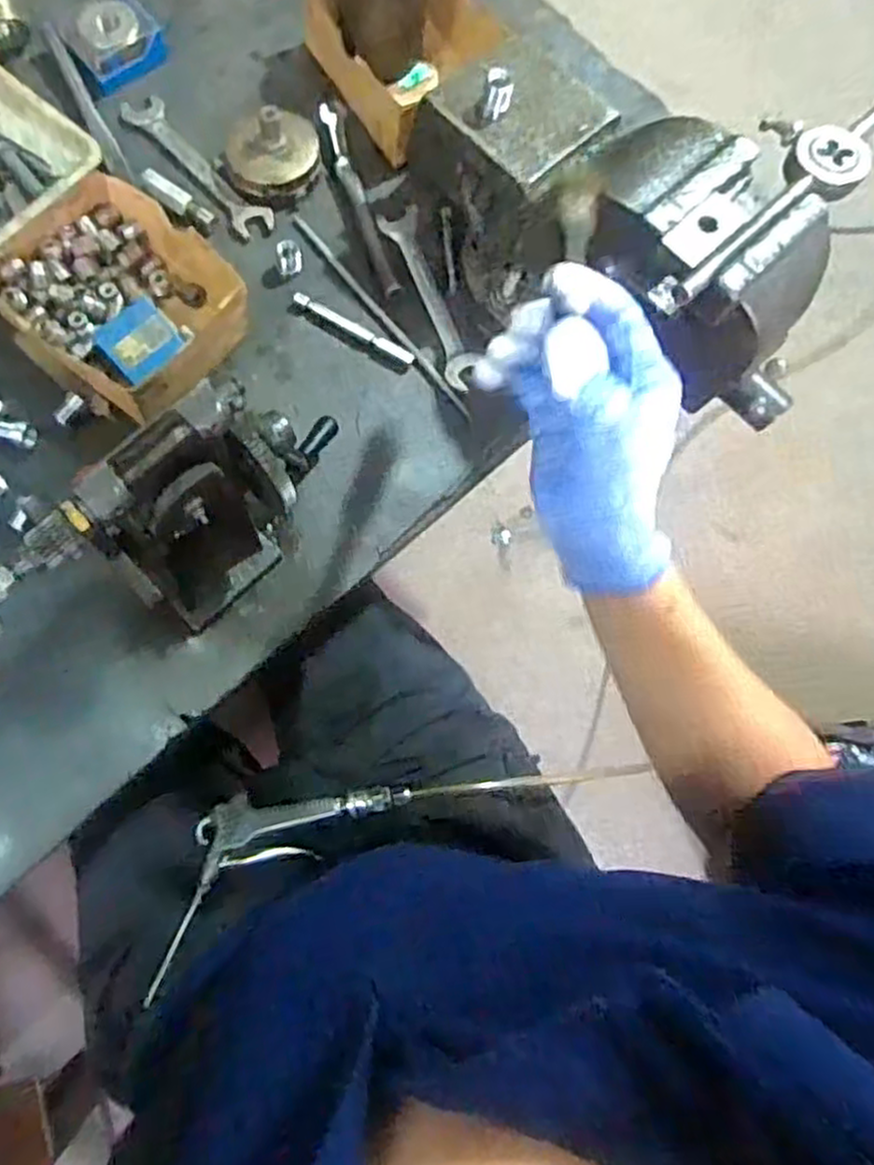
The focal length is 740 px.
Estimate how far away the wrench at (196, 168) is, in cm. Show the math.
Opposite edges: (133, 102), (267, 234)
Real size parallel to the image plane ≈ 15.8 cm
Size in the image = √((267 - 133)² + (234 - 102)²) = 188 px
Depth = focal length · real size / size in the image = 740 · 15.8 / 188 = 62.2 cm
